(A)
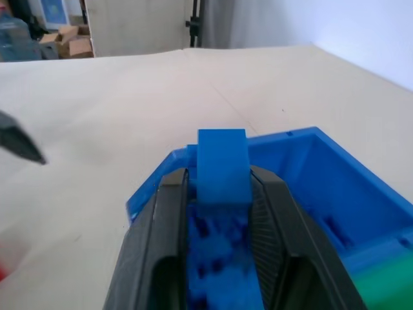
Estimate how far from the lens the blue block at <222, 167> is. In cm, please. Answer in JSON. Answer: {"result_cm": 9.0}
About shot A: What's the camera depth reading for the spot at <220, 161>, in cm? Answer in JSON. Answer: {"result_cm": 9.1}
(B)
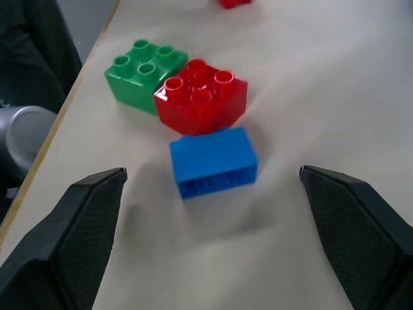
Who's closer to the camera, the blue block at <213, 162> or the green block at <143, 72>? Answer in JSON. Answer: {"result": "blue block"}
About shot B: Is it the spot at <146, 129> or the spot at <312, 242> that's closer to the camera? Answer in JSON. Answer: {"result": "spot at <312, 242>"}
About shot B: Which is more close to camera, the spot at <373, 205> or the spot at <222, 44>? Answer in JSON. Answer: {"result": "spot at <373, 205>"}
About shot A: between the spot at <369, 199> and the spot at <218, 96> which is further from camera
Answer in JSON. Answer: {"result": "spot at <218, 96>"}
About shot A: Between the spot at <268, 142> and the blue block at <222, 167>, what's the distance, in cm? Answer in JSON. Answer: {"result_cm": 13.0}
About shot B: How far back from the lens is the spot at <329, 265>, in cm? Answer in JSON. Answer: {"result_cm": 8.4}
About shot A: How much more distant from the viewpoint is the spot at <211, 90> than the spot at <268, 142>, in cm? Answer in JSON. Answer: {"result_cm": 26.0}
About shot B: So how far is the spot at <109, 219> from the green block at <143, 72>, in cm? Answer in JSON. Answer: {"result_cm": 7.3}
